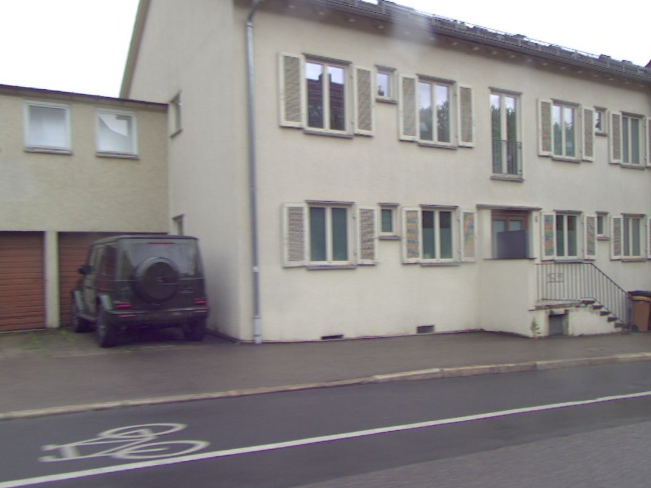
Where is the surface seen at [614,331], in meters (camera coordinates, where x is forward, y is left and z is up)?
(13.61, -6.75, -1.98)

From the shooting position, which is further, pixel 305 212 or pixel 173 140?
pixel 173 140

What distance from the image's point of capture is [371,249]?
1235 centimetres

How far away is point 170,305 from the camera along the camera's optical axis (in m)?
10.1

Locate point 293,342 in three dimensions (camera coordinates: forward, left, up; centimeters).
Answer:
(1128, 64, -189)

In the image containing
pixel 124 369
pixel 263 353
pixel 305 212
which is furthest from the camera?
pixel 305 212

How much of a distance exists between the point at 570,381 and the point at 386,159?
6.27 meters

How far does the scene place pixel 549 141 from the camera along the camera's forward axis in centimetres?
1558

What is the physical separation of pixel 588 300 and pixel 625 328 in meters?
1.28

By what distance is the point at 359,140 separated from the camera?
12.3 m

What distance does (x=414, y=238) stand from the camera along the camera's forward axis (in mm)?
12963

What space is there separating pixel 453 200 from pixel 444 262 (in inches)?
58.1

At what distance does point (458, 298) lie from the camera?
13.7 metres

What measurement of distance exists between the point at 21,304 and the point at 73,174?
3179 mm

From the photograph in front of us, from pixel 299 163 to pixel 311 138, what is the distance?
590mm

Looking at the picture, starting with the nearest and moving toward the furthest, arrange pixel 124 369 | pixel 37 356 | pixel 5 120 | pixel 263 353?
pixel 37 356
pixel 124 369
pixel 263 353
pixel 5 120

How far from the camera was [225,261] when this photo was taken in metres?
11.1

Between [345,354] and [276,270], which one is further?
[345,354]

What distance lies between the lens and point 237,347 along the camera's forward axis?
10.8m

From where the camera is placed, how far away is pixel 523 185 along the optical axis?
49.1 feet

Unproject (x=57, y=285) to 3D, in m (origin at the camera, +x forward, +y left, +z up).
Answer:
(13.42, 6.44, -0.95)

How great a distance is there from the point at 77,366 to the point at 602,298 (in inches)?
571

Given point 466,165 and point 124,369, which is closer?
point 124,369
